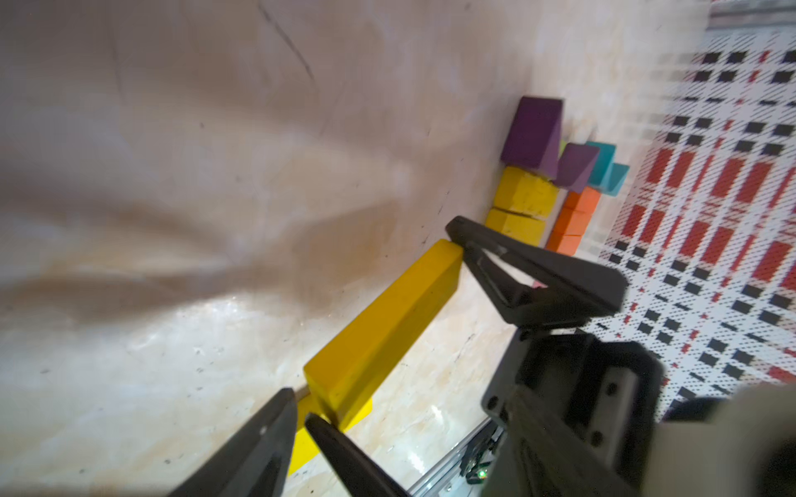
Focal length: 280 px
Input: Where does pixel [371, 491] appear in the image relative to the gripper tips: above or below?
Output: below
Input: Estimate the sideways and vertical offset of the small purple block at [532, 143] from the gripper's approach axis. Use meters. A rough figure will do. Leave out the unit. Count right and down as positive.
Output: 0.09, -0.06
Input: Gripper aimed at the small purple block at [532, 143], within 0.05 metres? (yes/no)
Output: no
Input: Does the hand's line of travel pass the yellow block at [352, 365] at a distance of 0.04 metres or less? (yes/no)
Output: yes
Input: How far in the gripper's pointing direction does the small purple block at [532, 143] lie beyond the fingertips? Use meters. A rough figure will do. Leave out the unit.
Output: 0.13
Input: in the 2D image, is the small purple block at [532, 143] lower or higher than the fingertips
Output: higher
